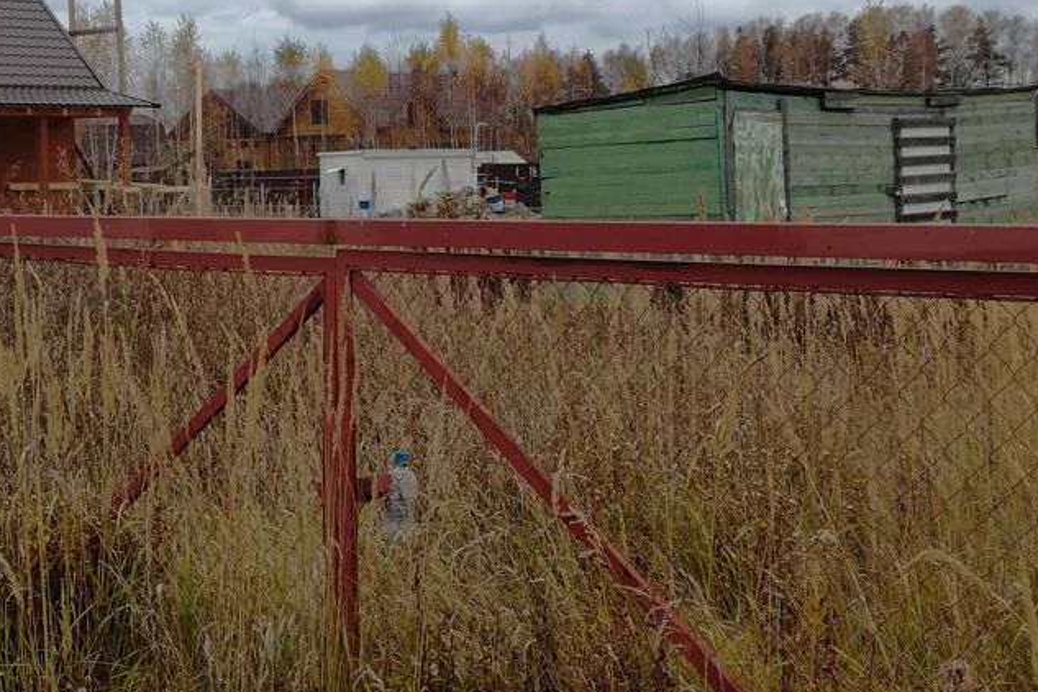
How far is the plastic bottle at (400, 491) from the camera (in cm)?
305.7
